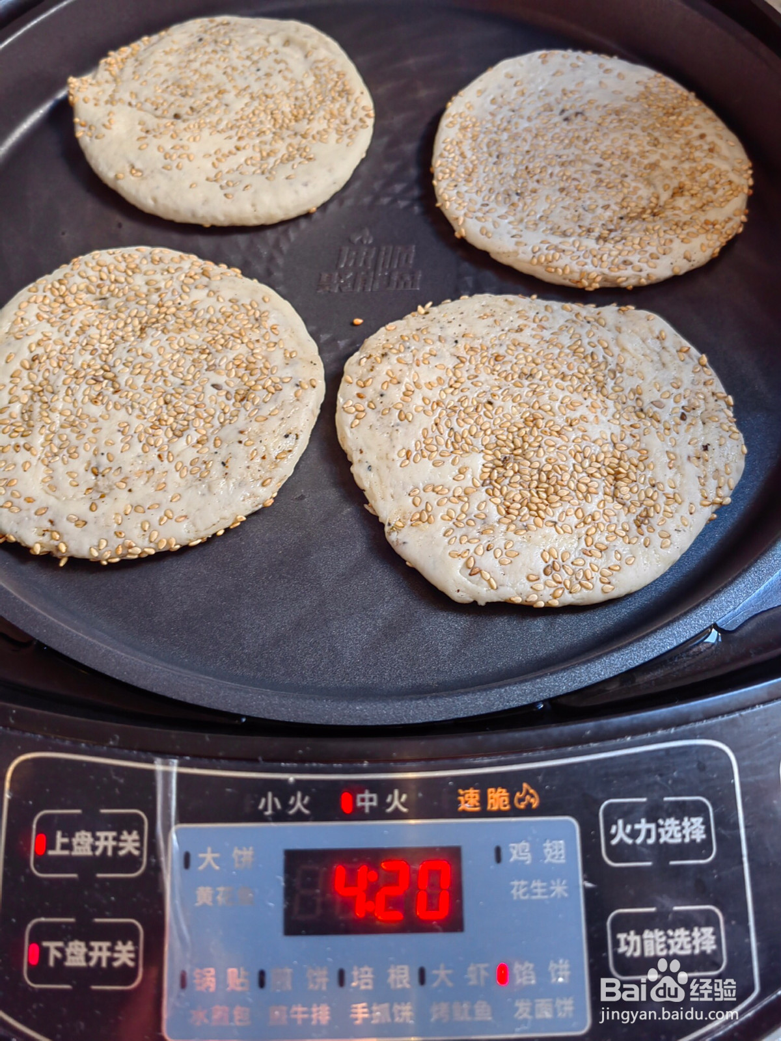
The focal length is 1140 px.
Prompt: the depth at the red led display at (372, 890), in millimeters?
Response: Maybe 269 millimeters.

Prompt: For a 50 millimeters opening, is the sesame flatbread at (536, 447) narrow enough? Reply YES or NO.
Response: NO

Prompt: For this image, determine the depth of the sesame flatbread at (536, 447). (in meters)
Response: It's 0.348 meters away.

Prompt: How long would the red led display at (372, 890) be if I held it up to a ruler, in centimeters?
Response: About 4.1 centimeters.

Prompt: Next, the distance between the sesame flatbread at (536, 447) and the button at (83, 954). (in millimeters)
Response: Straight line: 188 millimeters.

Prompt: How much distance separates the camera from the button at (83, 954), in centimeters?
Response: It's 26.7 centimeters away.

